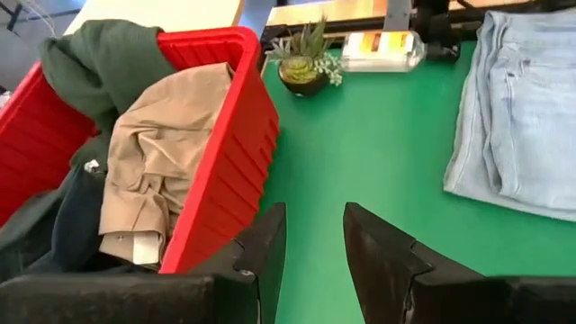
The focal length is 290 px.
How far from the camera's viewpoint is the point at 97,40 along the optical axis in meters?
0.49

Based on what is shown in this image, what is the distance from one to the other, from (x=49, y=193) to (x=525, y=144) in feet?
2.38

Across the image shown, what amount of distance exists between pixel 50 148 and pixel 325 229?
0.54 meters

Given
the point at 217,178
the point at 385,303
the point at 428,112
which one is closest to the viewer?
the point at 385,303

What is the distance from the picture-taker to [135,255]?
0.42 metres

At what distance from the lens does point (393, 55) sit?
1.827ft

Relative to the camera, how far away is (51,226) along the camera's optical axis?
42.8cm

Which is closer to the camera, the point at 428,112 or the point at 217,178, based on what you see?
the point at 217,178

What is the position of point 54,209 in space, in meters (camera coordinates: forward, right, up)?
(0.424, -0.348, -0.065)

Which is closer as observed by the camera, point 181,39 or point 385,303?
point 385,303

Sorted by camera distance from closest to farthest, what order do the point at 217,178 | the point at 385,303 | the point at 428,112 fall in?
the point at 385,303 < the point at 217,178 < the point at 428,112

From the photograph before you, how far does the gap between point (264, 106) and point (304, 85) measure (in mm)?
121

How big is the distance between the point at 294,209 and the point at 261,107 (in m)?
0.19

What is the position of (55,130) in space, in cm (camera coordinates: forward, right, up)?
(55.7, -45.5, 6.6)

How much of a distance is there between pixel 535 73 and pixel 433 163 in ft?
0.69

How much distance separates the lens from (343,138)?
0.55 m

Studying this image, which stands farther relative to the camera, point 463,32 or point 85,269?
point 463,32

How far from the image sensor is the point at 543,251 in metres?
0.39

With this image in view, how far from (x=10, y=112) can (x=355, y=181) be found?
1.988ft

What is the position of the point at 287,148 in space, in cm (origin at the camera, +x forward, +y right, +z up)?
(57.9, -0.6, 3.2)

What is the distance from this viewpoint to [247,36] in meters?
0.41

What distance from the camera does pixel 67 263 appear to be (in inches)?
14.72

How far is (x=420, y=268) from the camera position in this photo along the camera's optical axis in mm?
67
